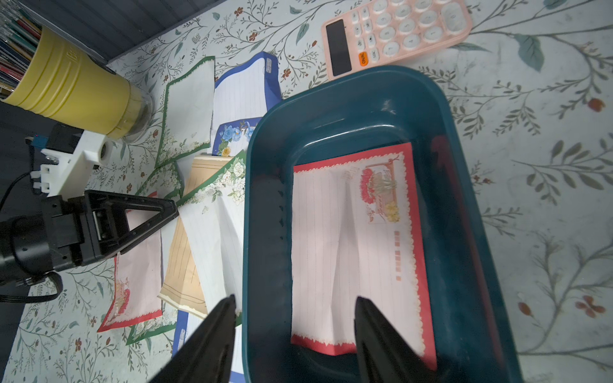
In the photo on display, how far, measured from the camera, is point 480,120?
19.0 cm

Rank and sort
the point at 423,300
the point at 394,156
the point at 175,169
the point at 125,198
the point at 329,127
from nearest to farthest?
1. the point at 423,300
2. the point at 394,156
3. the point at 329,127
4. the point at 125,198
5. the point at 175,169

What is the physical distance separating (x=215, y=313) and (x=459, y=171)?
150mm

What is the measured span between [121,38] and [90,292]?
552 millimetres

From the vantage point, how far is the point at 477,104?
194 millimetres

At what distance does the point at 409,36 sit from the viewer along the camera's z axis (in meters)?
0.221

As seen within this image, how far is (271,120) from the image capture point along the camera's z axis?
210 mm

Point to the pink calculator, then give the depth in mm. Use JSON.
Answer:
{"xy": [394, 36], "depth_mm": 228}

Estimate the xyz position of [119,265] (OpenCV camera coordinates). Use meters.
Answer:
(-0.288, 0.118, 0.348)

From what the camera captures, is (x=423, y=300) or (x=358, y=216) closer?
(x=423, y=300)

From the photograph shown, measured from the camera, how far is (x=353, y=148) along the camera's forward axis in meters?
0.227

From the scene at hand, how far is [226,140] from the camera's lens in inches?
12.22

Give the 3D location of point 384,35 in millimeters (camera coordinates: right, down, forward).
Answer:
(95, -153, 231)

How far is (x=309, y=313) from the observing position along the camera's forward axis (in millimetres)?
203

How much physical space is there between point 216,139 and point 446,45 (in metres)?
0.297

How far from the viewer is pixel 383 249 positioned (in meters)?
0.196

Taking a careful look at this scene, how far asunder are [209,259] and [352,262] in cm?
17.4

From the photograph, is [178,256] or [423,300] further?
[178,256]
